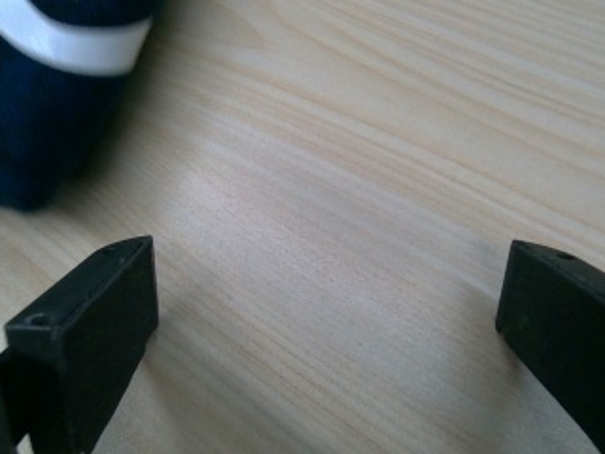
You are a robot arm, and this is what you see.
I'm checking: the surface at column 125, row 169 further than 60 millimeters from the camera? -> yes
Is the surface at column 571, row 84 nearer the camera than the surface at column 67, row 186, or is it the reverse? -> Pretty sure it's the surface at column 67, row 186.
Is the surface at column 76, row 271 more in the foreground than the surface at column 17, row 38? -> yes
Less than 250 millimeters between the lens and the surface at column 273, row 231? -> yes
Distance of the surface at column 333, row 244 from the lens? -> Close to 116 millimeters.
